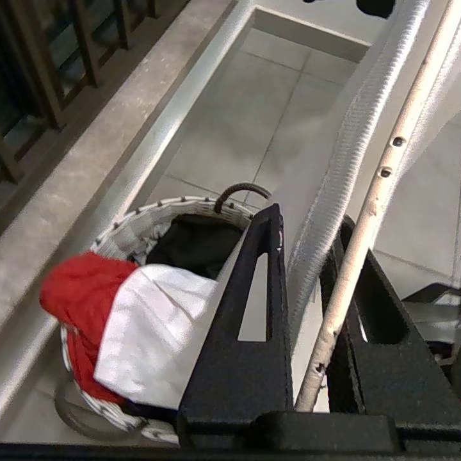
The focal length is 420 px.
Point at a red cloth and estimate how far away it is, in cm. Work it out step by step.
Pixel: (82, 282)
Edge pixels: (79, 385), (91, 252)
Apparent size = sqrt((91 - 79)^2 + (385 - 252)^2) = 134 px
Actual size: about 19.1 cm
Depth = focal length * actual size / apparent size = 420 * 19.1 / 134 = 59.9 cm
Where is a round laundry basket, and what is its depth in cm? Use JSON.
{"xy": [123, 242], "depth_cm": 69.9}
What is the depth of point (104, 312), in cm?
58.8
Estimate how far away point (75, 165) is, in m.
0.798
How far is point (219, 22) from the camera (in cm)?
112.8
